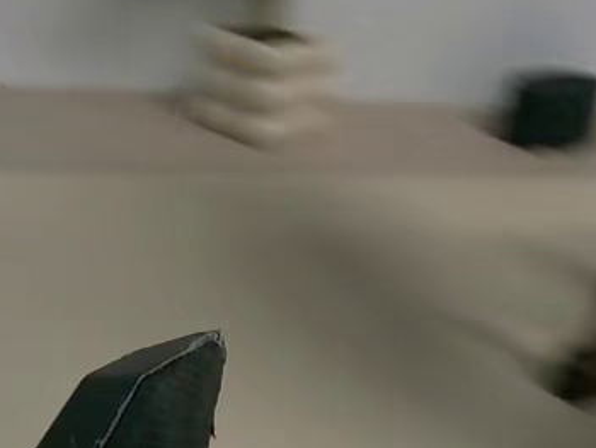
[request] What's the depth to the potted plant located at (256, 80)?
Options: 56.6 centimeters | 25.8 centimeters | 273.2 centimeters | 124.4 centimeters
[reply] 56.6 centimeters
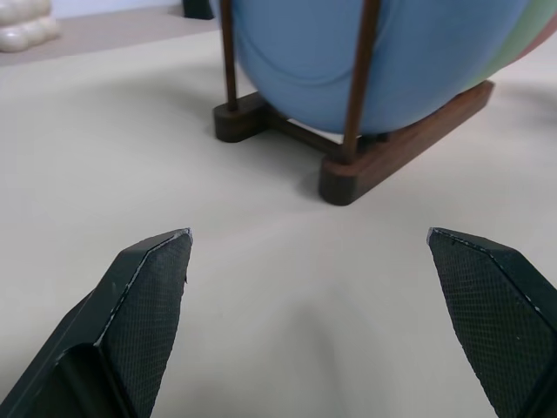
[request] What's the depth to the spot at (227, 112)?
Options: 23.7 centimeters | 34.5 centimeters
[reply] 23.7 centimeters
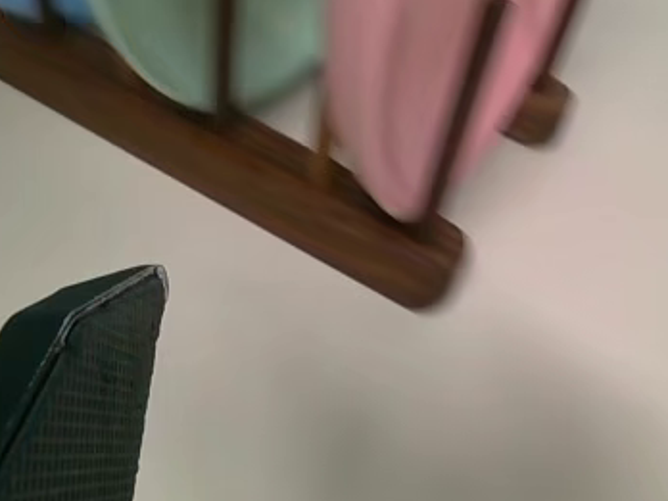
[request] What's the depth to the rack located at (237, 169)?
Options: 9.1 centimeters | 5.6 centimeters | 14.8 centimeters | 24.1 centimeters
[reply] 24.1 centimeters
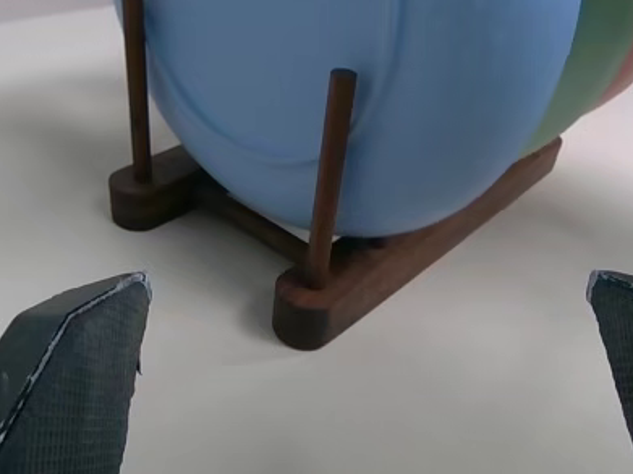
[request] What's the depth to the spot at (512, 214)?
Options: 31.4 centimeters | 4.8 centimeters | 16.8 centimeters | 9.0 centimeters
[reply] 31.4 centimeters
